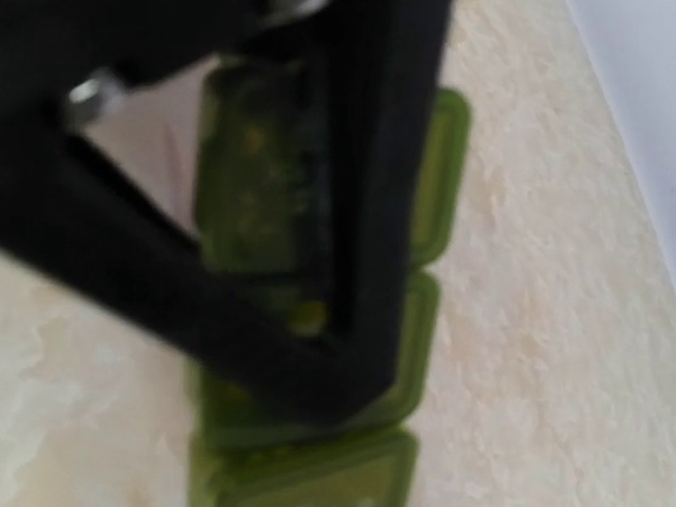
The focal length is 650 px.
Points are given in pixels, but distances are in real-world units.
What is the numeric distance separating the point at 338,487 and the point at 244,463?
0.018 m

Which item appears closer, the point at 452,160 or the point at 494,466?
the point at 452,160

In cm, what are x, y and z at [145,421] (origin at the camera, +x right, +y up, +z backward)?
(-6.6, -5.8, -21.5)

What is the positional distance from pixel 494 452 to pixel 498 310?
77mm

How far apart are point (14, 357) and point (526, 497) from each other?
254 mm

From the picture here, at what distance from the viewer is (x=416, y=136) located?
7.5cm

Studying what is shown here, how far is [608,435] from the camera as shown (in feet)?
1.241

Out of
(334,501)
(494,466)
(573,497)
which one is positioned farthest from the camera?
(573,497)

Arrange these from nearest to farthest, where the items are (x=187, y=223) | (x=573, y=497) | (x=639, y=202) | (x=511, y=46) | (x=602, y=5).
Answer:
1. (x=187, y=223)
2. (x=573, y=497)
3. (x=511, y=46)
4. (x=639, y=202)
5. (x=602, y=5)

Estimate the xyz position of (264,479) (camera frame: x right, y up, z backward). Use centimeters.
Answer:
(-1.1, -3.5, -9.6)

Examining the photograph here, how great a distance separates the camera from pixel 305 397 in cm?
8.9

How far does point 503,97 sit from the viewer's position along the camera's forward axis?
41.8cm

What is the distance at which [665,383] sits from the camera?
1.451ft

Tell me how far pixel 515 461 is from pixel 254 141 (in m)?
0.287

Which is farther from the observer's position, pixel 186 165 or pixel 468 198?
pixel 468 198

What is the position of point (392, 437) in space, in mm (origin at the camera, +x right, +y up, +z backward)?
(9, -32, -109)

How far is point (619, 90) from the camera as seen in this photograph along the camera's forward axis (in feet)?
1.763

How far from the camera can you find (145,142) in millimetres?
248

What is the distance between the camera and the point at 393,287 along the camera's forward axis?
0.088 m

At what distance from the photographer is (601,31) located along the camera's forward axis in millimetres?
541

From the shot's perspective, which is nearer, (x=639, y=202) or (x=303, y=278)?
(x=303, y=278)

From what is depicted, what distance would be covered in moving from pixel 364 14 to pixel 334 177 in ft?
0.072
